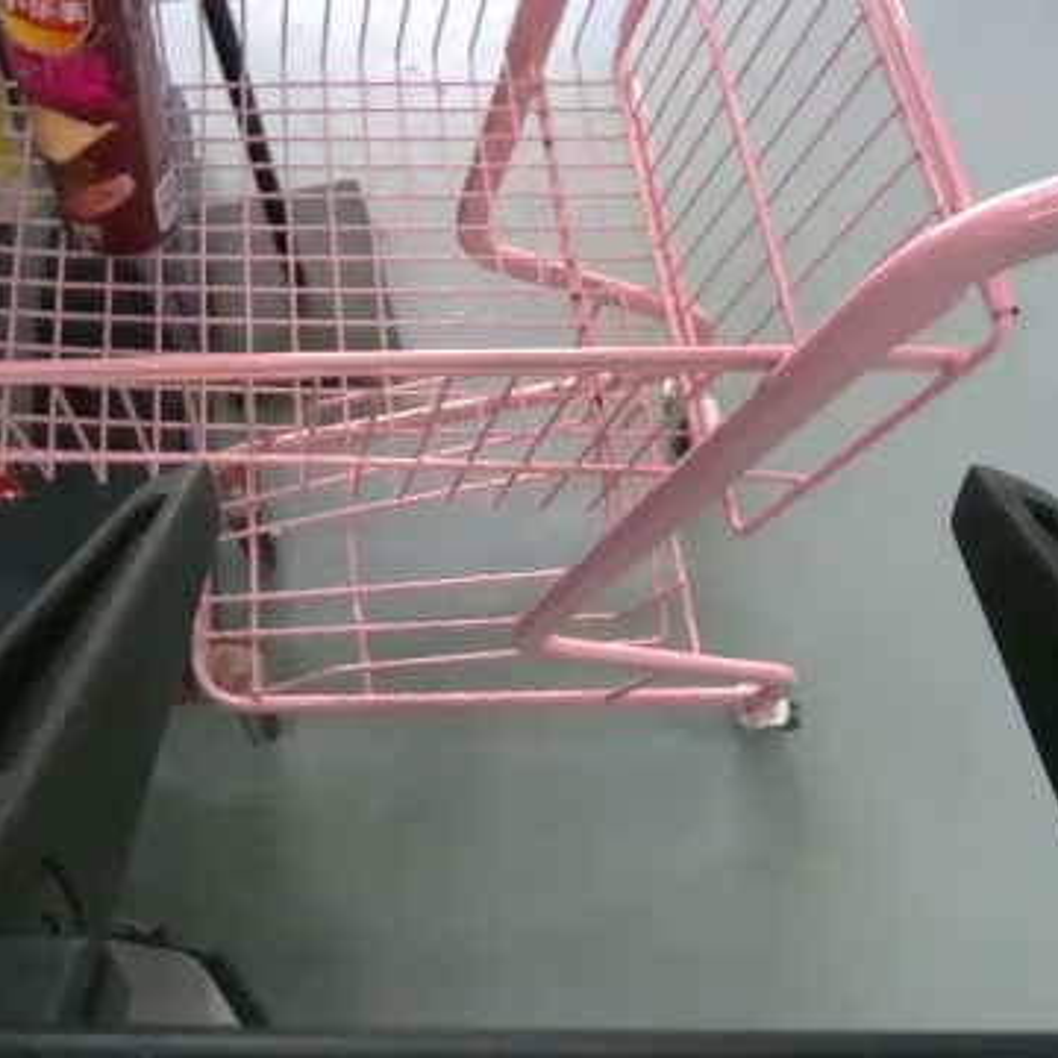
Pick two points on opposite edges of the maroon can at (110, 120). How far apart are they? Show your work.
Real size ≈ 6.3 cm
Edge pixels: (29, 133), (163, 113)
Size in the image = √((163 − 29)² + (133 − 113)²) = 135 px
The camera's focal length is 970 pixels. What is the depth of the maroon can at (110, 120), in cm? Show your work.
Depth = focal length × real size ÷ size in the image = 970 × 6.3 ÷ 135 = 45.3 cm
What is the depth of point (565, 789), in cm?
105.3
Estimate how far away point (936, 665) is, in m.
1.129
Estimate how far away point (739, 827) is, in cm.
105.0
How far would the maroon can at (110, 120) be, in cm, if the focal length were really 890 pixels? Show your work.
Depth = focal length × real size ÷ size in the image = 890 × 6.3 ÷ 135 = 41.5 cm
